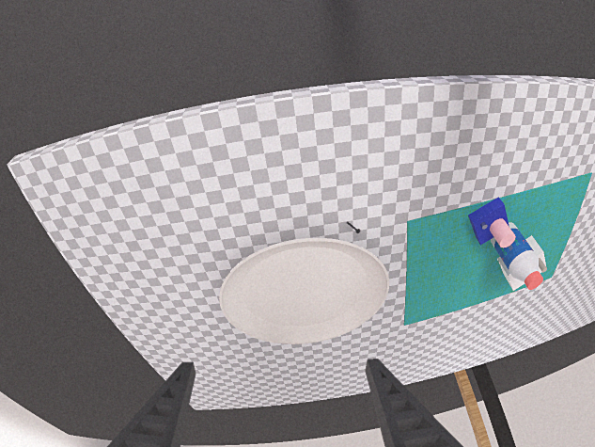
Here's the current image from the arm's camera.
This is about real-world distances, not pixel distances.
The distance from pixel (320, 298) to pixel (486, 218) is 31 cm.
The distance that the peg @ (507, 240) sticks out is 4 cm.
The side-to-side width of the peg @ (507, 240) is 3 cm.
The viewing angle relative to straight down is 41°.
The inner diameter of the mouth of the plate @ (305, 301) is 27 cm.
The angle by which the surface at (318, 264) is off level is 0°.
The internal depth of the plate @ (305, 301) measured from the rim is 2 cm.
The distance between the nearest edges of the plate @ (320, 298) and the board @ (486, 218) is 15 cm.
